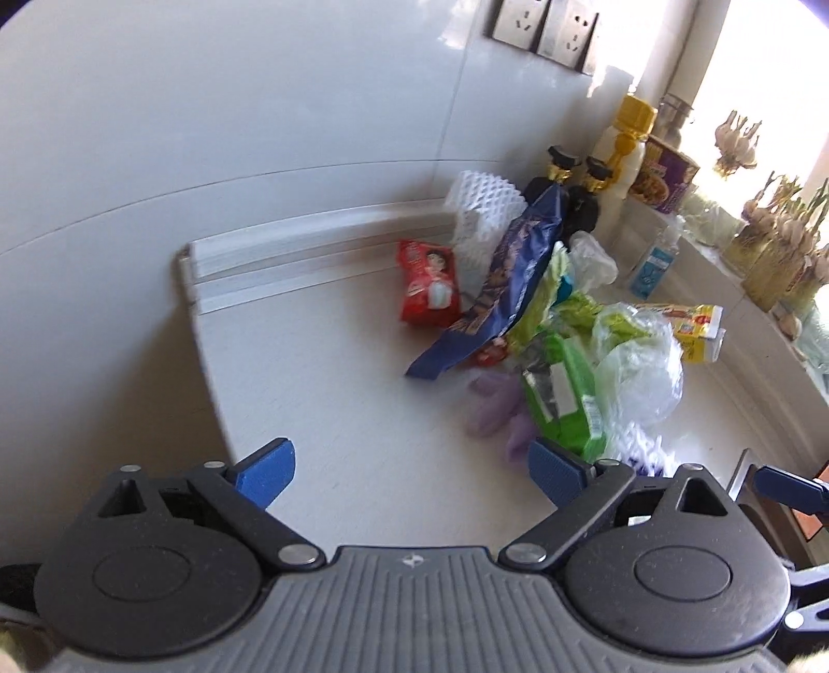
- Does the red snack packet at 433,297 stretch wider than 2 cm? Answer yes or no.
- yes
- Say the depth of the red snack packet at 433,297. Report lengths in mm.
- approximately 323 mm
